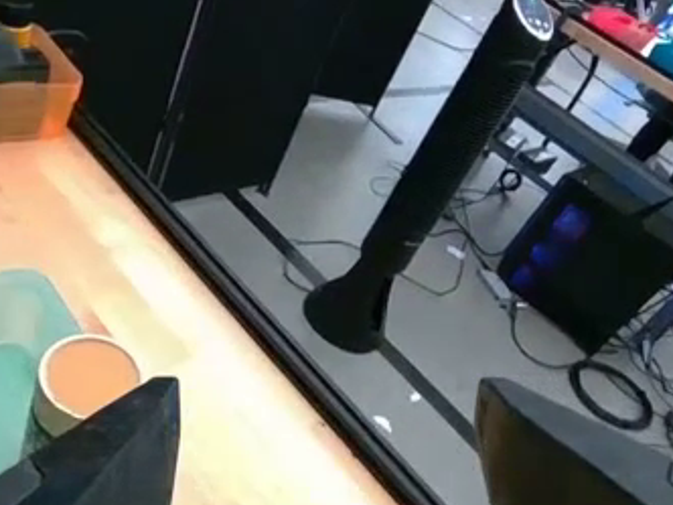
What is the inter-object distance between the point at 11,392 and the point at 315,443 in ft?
0.76

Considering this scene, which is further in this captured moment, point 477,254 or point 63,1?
point 477,254

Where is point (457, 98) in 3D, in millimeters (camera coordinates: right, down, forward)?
(268, -349, 1559)

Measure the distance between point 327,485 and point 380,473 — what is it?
0.05m

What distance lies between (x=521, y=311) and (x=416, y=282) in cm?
42.9

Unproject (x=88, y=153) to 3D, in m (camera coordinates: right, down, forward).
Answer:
(-0.261, -0.104, 0.670)

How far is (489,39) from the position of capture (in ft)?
4.87

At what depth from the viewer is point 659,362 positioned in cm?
253.4

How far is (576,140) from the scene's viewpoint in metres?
2.53

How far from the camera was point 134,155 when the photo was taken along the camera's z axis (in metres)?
1.76

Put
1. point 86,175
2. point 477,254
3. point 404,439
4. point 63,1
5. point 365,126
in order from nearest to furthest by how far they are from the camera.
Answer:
point 86,175, point 63,1, point 404,439, point 477,254, point 365,126

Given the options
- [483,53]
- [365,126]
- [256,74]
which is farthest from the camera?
[365,126]

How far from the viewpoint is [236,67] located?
1782 millimetres

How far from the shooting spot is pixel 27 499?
0.06 meters

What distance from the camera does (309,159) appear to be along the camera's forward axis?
2641 millimetres

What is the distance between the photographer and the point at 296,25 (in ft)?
5.98

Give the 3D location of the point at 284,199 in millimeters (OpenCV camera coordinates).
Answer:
(-191, -184, 2340)

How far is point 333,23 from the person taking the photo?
1.93 meters

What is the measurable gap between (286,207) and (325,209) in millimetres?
165

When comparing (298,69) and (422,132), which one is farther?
(422,132)

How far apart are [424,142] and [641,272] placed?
3.417 feet

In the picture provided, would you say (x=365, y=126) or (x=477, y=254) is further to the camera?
(x=365, y=126)

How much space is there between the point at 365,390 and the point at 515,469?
1.73m
